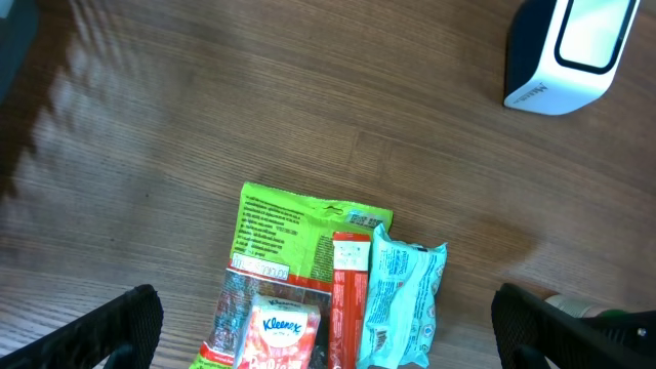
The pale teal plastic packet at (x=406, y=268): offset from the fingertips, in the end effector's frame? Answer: Right 2.7 in, down 4.7 in, forward 6.2 in
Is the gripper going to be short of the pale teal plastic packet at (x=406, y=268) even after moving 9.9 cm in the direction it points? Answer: Yes
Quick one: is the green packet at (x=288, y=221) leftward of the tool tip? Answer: Yes
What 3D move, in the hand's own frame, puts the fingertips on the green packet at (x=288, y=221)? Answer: Left 1.3 in, down 3.2 in, forward 6.8 in
